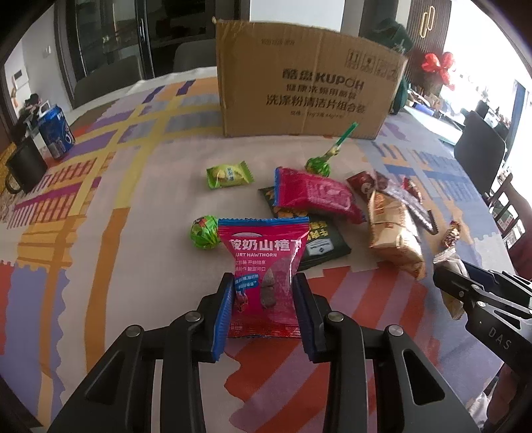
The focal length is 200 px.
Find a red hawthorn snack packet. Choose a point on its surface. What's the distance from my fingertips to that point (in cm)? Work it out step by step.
Where the fingertips would meet: at (263, 279), depth ≈ 13.1 cm
Red hawthorn snack packet: at (263, 253), depth ≈ 10.8 cm
Ahead = object depth - fingertip depth = 10.8 - 13.1 = -2.3 cm
Right of the fingertips ≈ 0.0 cm
Down from the fingertips ≈ -2.0 cm
Total distance = √(ahead² + right² + down²) = √((-2.3)² + 0.0² + (-2.0)²) = 3.0 cm
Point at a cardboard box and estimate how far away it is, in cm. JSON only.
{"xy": [309, 90], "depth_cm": 19.0}
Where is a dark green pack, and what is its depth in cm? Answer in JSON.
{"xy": [323, 243], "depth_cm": 14.7}
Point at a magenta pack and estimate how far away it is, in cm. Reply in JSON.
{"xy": [316, 195], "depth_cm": 15.5}
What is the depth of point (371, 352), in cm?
6.1
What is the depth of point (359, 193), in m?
0.19
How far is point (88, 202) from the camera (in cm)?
17.7
